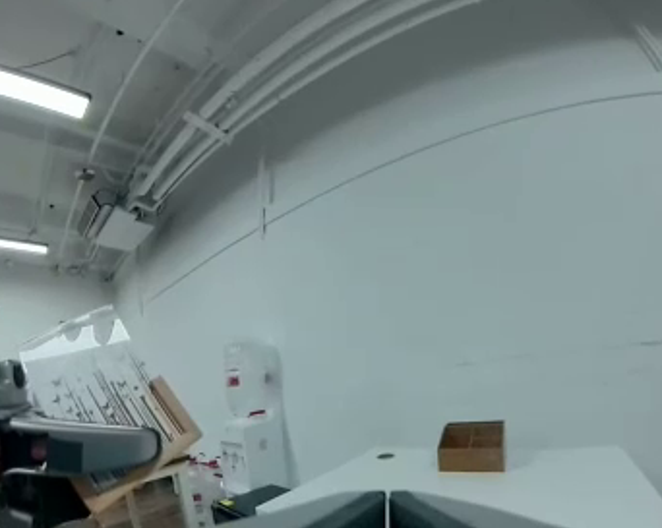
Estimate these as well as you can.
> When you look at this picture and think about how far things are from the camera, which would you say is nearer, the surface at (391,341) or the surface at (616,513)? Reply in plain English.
The surface at (616,513) is closer.
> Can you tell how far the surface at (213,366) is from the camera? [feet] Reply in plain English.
It's 6.9 feet away.
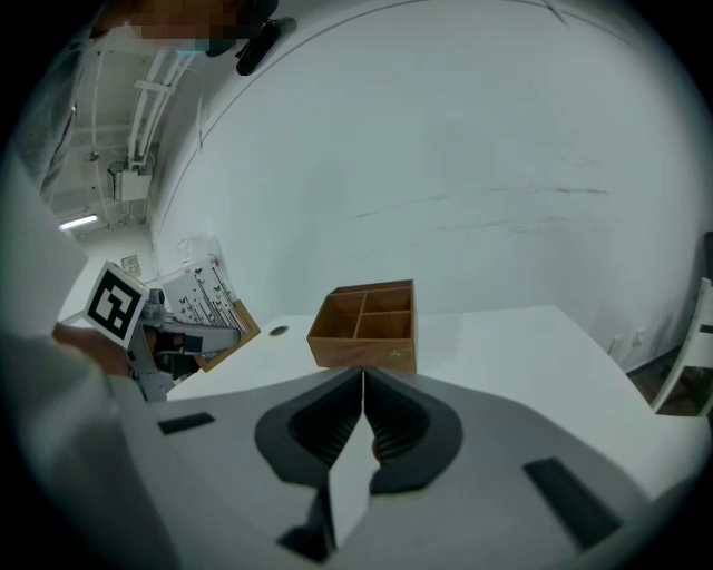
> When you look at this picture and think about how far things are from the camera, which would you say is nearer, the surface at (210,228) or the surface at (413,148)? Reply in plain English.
The surface at (413,148) is closer.
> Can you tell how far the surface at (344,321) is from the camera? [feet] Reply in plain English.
It's 1.3 feet away.
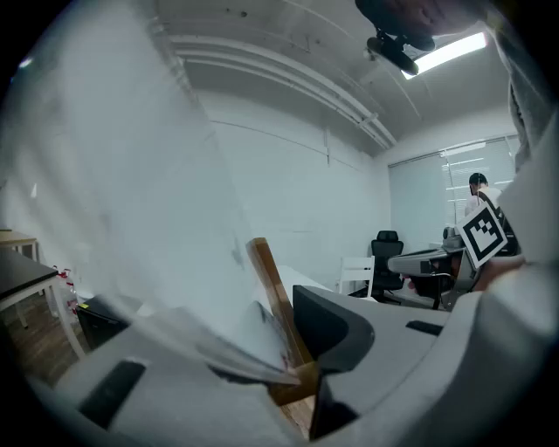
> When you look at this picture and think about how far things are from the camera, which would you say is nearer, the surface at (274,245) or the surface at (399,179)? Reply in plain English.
The surface at (274,245) is closer.
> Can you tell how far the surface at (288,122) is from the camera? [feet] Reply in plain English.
It's 4.7 feet away.
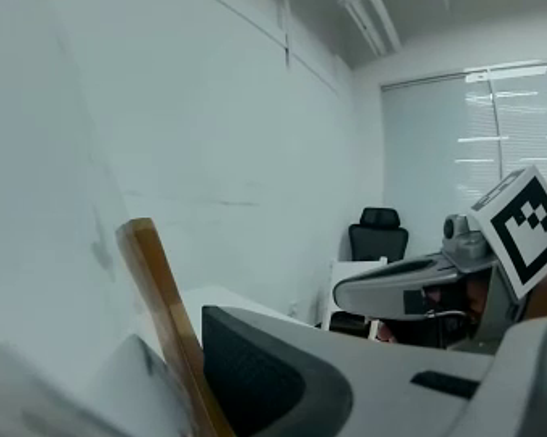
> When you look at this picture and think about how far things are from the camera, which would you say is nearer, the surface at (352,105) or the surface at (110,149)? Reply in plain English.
The surface at (110,149) is closer.
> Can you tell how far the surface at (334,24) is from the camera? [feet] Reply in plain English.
It's 7.7 feet away.
